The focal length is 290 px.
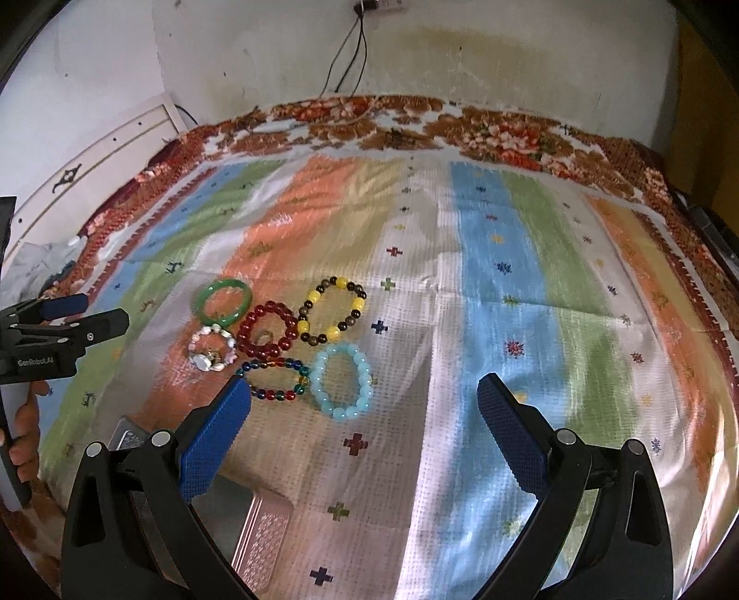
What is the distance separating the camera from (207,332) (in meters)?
0.28

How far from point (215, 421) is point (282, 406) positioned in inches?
6.40

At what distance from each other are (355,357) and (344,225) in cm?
22.0

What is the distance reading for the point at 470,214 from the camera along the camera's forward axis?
407 millimetres

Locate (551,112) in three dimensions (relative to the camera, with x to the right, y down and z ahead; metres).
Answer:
(0.624, -0.650, 0.656)

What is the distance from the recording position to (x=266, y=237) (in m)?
0.40

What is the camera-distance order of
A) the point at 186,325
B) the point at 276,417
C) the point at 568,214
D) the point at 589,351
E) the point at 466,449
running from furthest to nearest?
the point at 568,214, the point at 186,325, the point at 589,351, the point at 276,417, the point at 466,449

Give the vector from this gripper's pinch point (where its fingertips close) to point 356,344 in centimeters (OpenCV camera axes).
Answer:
(-1.2, 0.3, 14.0)

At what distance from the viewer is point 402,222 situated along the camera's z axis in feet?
1.29

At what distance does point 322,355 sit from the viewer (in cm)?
25.8

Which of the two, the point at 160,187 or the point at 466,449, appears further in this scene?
the point at 160,187

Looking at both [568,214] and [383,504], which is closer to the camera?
[383,504]

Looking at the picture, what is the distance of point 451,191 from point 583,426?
0.42 metres

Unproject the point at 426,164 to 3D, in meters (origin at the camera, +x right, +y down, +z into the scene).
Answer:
(0.120, -0.289, 0.538)

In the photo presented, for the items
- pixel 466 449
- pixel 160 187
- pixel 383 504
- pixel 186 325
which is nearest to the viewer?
pixel 383 504

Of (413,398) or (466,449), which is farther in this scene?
(413,398)

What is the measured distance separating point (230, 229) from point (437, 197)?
0.35 metres

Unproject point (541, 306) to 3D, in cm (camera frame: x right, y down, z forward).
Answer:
(19.9, 0.4, 28.5)

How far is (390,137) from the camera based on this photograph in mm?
647

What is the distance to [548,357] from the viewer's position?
24.4cm

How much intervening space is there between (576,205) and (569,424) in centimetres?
47.4

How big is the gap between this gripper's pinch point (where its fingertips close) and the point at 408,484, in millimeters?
112

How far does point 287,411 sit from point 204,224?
15.64 inches

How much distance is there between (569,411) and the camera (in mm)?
204

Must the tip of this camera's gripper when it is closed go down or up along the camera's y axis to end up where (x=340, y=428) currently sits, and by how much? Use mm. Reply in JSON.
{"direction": "down", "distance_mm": 66}

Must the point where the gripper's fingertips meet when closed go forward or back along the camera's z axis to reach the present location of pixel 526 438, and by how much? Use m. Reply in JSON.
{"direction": "back", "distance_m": 0.060}

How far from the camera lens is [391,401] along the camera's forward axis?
9.04 inches
